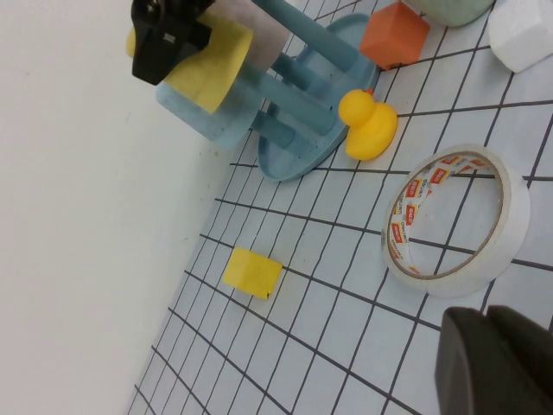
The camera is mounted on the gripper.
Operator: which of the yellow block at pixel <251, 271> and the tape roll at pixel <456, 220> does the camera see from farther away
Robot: the yellow block
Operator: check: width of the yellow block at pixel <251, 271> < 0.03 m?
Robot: no
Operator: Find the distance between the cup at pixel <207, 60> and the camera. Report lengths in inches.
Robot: 16.0 in
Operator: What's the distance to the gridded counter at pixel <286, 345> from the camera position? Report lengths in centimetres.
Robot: 42.2 cm
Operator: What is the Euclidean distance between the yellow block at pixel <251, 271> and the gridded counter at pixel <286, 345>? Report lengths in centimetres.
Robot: 7.3 cm
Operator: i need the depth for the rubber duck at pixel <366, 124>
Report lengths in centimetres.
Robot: 41.3 cm
